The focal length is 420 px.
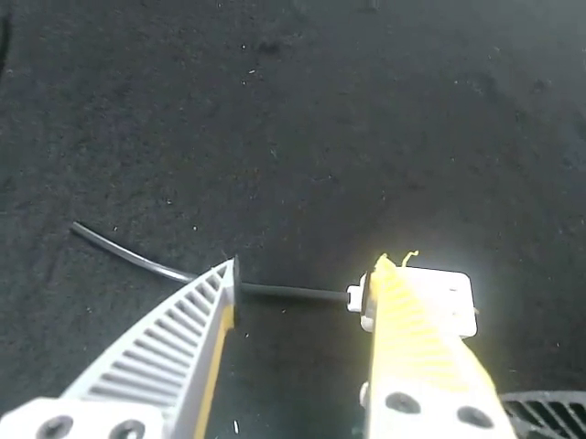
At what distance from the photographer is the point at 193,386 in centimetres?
8.4

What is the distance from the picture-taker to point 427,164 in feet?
0.85

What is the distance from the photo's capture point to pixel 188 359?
8.8cm

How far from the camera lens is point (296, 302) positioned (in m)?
0.20

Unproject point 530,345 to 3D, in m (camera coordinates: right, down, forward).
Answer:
(0.126, 0.067, 0.212)

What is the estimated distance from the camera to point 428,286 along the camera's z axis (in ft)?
0.65

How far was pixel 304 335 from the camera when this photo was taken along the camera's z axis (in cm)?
19.4

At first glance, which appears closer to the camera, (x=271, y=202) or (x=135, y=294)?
(x=135, y=294)

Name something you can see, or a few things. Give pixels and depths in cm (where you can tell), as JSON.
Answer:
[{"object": "white block", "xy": [449, 293], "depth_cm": 19.6}, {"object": "thin black cord", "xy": [283, 293]}]

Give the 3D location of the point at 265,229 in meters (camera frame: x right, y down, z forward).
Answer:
(-0.008, 0.008, 0.210)

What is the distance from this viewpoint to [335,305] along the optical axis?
0.20 meters

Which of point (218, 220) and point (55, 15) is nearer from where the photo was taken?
point (218, 220)

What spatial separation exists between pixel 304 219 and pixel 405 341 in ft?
0.44

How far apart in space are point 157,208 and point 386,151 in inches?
5.60

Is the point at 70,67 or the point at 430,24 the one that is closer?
the point at 70,67

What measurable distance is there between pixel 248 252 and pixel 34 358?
96 millimetres

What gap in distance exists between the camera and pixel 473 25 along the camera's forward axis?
342 mm

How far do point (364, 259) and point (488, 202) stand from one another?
0.308 ft
